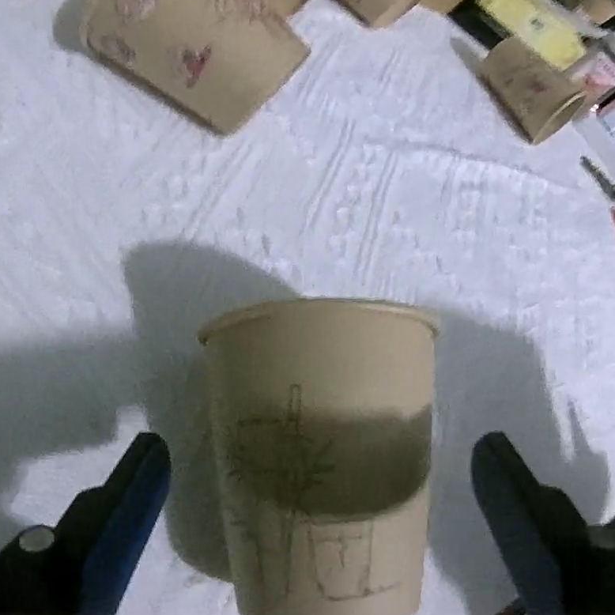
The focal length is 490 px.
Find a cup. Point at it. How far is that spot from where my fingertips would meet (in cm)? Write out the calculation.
Where the fingertips would meet: at (318, 438), depth: about 13.1 cm
Cup: at (322, 391), depth: about 10.6 cm
Ahead = object depth - fingertip depth = 10.6 - 13.1 = -2.5 cm
Right of the fingertips: about 0.1 cm
Down from the fingertips: about -1.7 cm
Total distance = sqrt(ahead^2 + right^2 + down^2) = sqrt((-2.5)^2 + 0.1^2 + (-1.7)^2) = 3.0 cm
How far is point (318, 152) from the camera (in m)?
0.236
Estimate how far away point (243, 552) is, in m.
0.110
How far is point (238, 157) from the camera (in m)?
0.208
